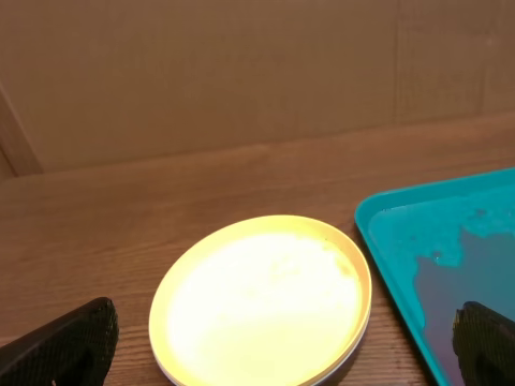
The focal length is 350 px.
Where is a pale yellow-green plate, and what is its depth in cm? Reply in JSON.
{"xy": [262, 301], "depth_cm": 30.0}
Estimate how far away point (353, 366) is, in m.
0.25
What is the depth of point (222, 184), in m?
0.52
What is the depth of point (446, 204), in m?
0.39
